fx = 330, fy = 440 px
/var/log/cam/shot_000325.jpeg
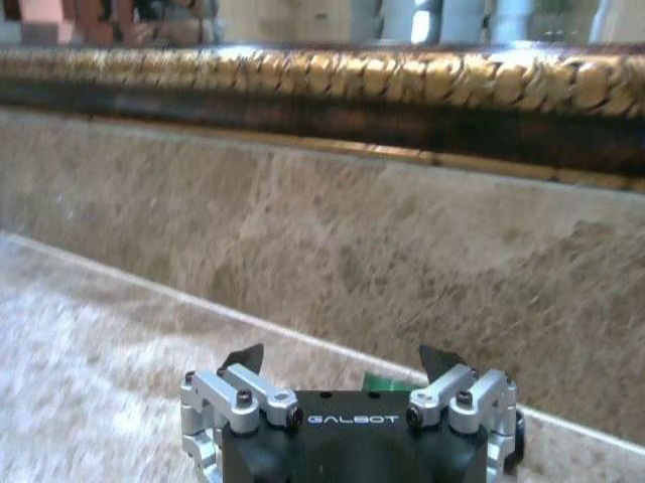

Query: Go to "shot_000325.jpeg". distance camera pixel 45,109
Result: approx. 35.7 cm
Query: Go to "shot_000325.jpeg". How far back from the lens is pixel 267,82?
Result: approx. 23.5 cm
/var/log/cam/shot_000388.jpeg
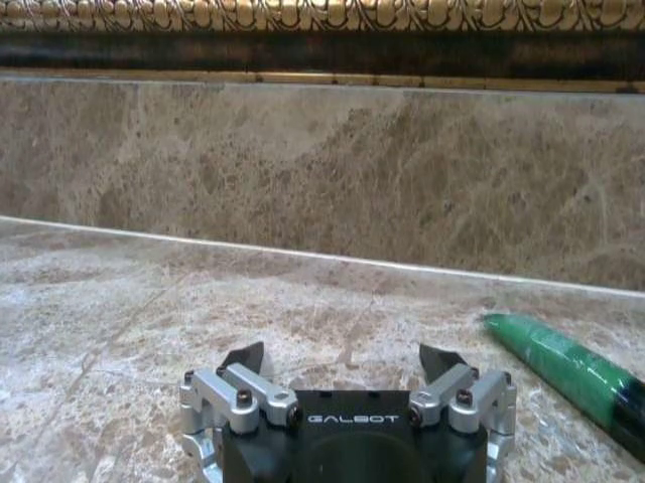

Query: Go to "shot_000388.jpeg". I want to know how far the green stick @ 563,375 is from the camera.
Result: approx. 18.6 cm
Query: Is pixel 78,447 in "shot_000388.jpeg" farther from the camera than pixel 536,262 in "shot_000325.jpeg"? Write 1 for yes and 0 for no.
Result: 0
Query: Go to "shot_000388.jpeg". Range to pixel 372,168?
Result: approx. 29.0 cm
